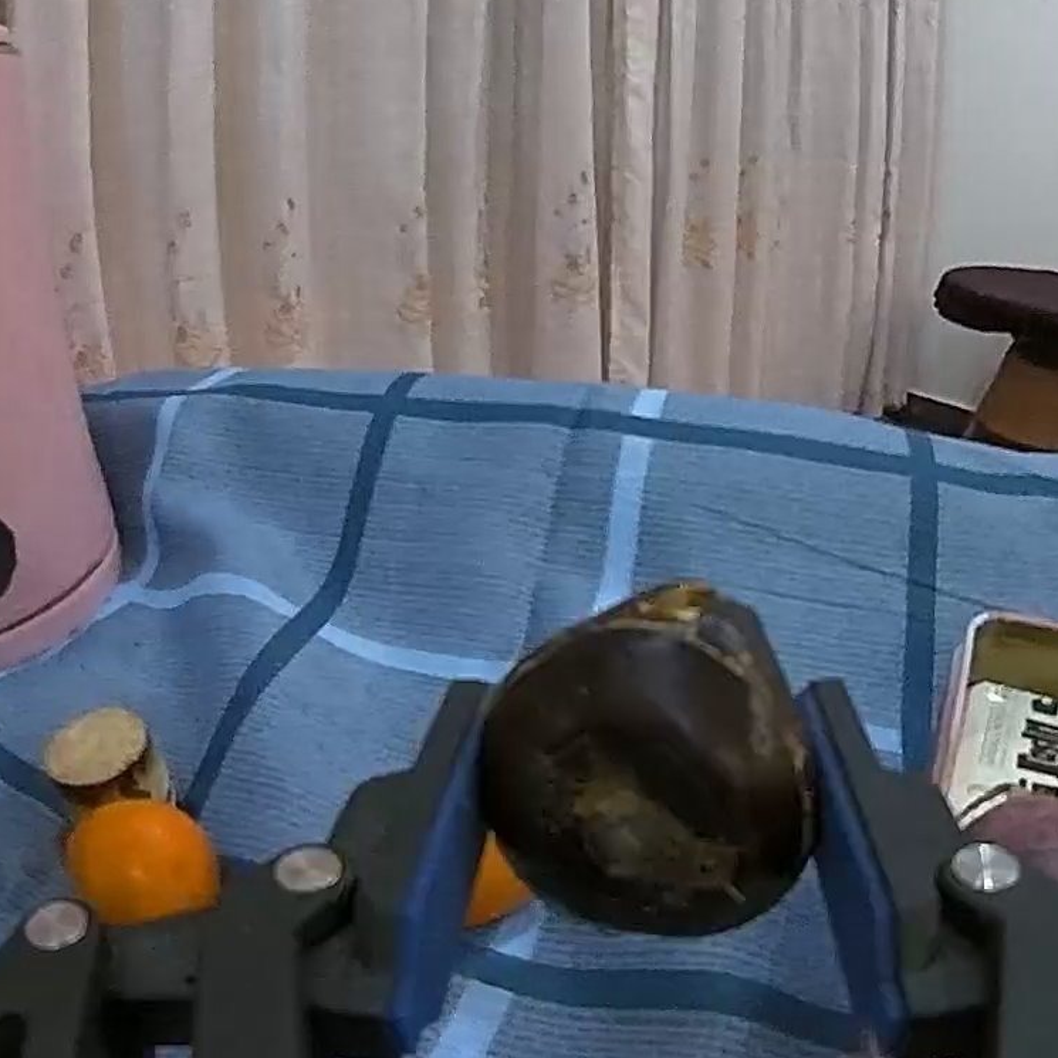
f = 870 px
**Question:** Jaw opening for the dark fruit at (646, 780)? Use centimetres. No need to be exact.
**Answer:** 4

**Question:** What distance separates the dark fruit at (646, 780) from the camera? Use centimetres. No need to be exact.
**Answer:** 9

